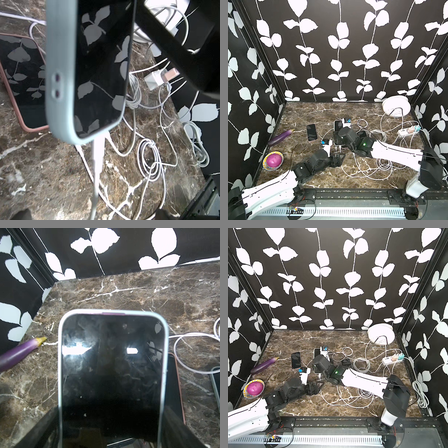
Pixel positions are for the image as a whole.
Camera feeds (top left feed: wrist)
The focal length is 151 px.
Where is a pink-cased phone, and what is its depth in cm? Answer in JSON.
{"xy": [20, 81], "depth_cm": 22.6}
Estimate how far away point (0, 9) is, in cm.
25.4
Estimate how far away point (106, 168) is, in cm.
28.3
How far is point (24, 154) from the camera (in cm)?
20.4
